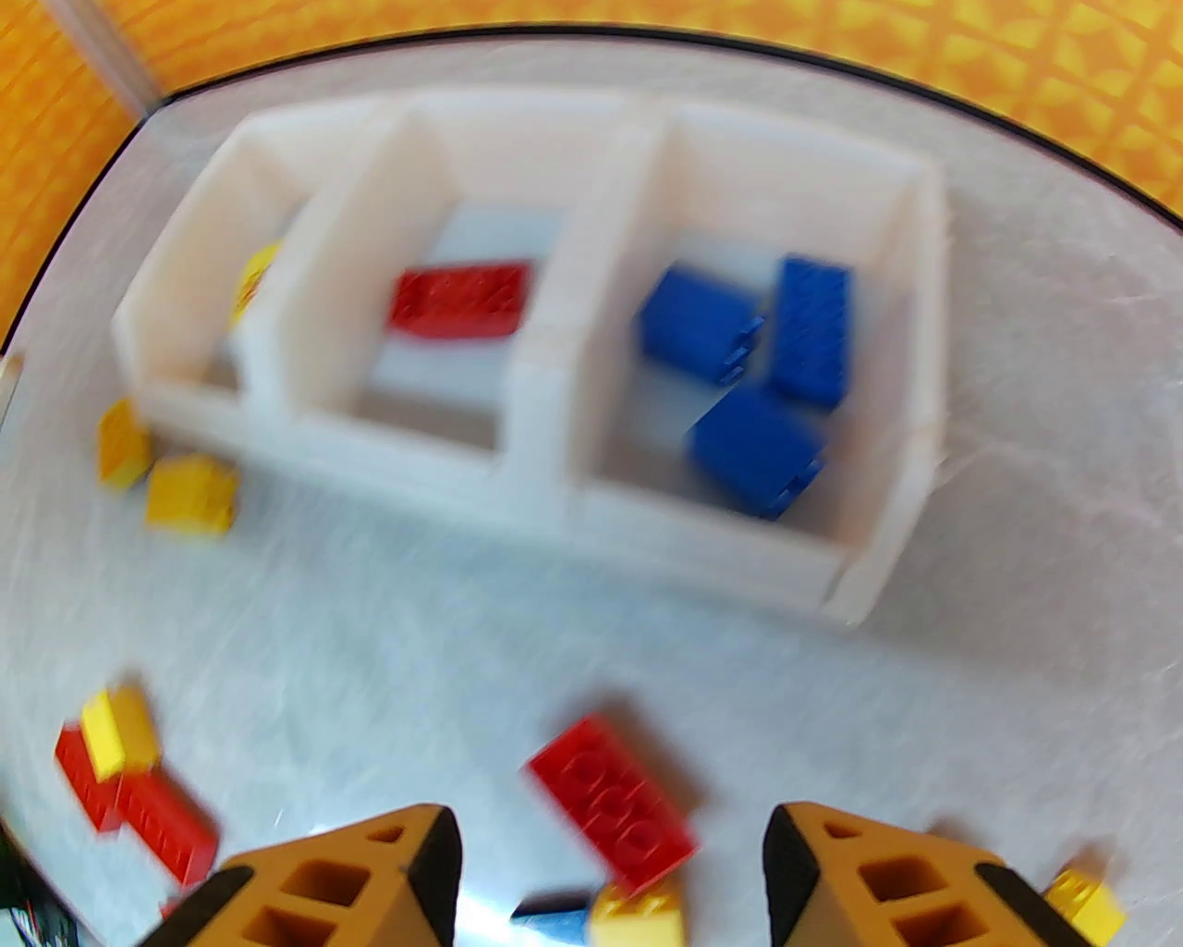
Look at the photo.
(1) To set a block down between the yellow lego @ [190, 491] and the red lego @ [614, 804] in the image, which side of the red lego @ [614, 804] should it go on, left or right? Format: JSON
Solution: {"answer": "left"}
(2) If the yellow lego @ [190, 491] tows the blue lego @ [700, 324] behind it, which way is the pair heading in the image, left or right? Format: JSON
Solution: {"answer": "left"}
